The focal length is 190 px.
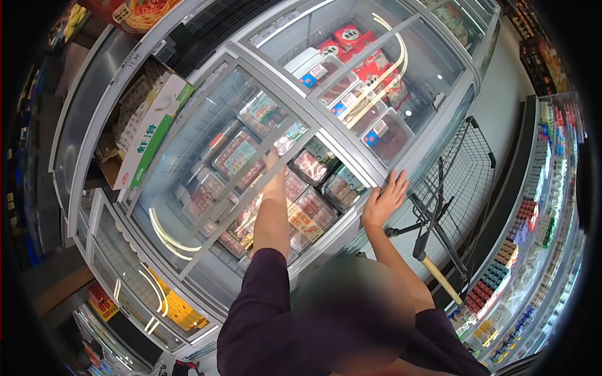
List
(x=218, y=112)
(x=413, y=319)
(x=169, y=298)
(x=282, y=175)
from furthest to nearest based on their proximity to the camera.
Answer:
(x=169, y=298) → (x=218, y=112) → (x=282, y=175) → (x=413, y=319)

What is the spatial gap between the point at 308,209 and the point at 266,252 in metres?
0.433

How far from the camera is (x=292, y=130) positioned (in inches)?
27.59

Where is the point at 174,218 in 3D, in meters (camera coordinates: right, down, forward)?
(-0.558, 0.150, 0.715)

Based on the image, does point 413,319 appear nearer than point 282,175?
Yes

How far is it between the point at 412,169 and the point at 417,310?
0.398m

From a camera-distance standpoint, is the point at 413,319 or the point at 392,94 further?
the point at 392,94

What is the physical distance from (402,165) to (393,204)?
114 millimetres

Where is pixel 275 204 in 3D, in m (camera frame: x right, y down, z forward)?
(-0.065, 0.052, 0.507)

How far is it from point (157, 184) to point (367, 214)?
2.502 feet

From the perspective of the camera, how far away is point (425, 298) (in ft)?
0.866

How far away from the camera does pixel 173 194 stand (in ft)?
2.454

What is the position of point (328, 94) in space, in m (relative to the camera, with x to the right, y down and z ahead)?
(0.115, -0.366, 0.715)

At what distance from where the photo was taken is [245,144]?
0.745 meters

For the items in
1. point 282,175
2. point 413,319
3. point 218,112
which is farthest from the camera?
point 218,112

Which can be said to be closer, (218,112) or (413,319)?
(413,319)

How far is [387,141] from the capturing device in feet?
2.389

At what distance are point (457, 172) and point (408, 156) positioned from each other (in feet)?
2.651

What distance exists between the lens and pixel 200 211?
0.731 meters

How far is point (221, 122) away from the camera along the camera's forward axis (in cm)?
71.5

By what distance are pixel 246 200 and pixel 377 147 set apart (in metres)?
0.543

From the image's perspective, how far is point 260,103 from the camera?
0.724 metres

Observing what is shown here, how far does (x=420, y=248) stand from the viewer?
44.2 centimetres
